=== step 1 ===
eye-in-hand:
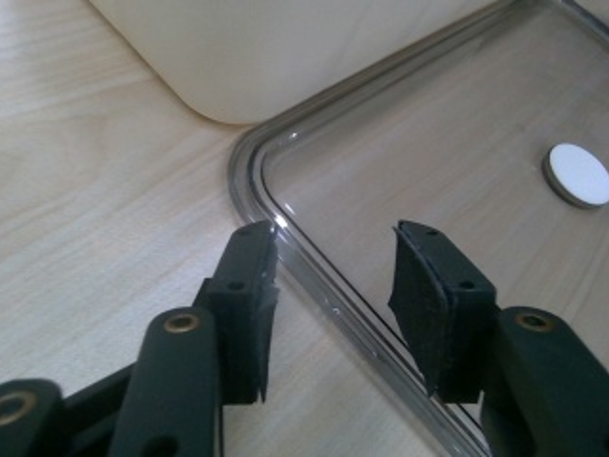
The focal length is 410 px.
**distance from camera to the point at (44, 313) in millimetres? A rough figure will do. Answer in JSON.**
{"estimate_mm": 115}

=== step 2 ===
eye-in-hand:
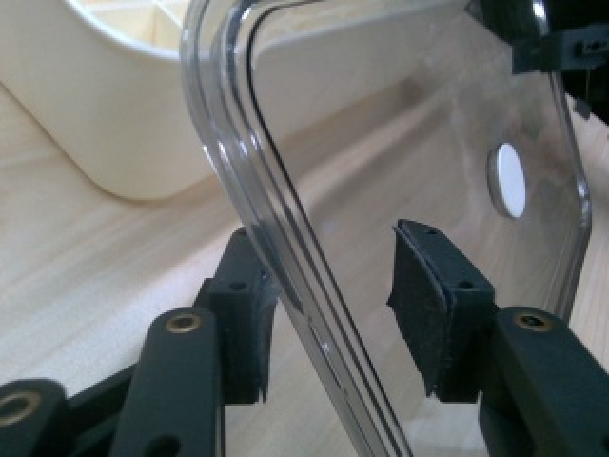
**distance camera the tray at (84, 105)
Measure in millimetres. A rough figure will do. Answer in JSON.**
{"estimate_mm": 136}

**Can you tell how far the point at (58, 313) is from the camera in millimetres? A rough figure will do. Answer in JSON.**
{"estimate_mm": 138}

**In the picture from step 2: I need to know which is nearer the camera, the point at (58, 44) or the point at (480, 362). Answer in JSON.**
{"estimate": "point at (480, 362)"}

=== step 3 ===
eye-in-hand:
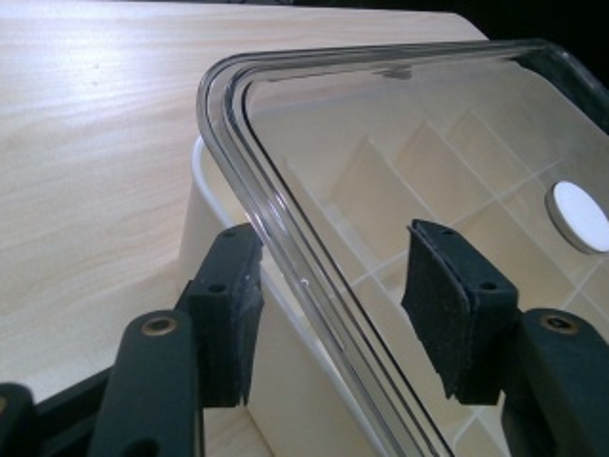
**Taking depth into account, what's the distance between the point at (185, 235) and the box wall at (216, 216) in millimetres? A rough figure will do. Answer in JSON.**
{"estimate_mm": 47}

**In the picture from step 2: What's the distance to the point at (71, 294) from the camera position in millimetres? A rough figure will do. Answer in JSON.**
{"estimate_mm": 143}

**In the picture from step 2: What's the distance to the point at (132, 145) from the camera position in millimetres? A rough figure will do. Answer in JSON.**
{"estimate_mm": 142}

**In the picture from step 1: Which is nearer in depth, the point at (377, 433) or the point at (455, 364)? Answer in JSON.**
{"estimate": "point at (455, 364)"}

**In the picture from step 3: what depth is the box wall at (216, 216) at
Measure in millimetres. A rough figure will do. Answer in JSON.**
{"estimate_mm": 107}

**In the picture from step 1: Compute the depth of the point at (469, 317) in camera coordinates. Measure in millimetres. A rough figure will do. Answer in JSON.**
{"estimate_mm": 75}

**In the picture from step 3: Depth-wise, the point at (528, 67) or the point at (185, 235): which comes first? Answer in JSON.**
{"estimate": "point at (185, 235)"}

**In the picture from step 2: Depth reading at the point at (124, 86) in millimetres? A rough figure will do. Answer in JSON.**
{"estimate_mm": 120}

